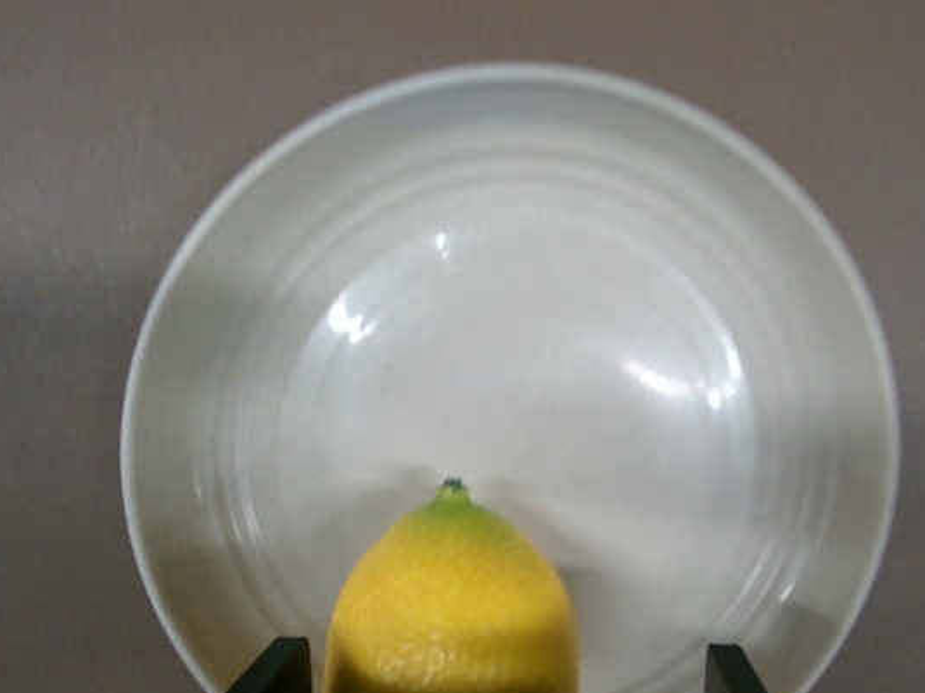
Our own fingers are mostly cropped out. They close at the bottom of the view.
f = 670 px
right of the claw: the plate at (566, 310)?
Options: Yes | No
Yes
How far off is the yellow lemon from the hand's fingertips?
Options: 0.090 metres | 0.052 metres | 0.030 metres | 0.018 metres
0.030 metres
In its own camera frame, must the tool tip rise or drop to point straight at the plate?
Options: down | up
up
how far do the fingers have to go forward to get to the plate
Options: 0.033 metres | 0.016 metres
0.033 metres
